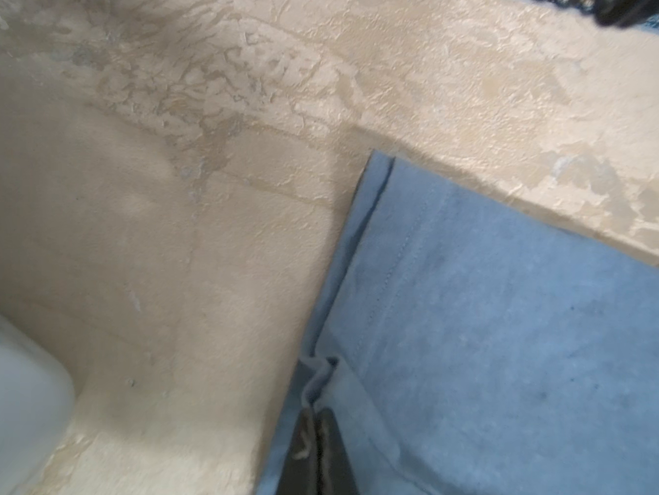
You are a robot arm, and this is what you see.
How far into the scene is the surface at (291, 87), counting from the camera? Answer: The camera is 15.2cm from the surface at (291, 87).
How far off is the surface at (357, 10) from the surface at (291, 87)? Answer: 5.5cm
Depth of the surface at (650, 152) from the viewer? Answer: About 16.2cm from the camera.
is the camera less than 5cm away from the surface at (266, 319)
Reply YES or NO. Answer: NO
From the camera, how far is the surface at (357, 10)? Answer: About 16.4cm from the camera.
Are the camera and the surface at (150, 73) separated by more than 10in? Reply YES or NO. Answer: NO
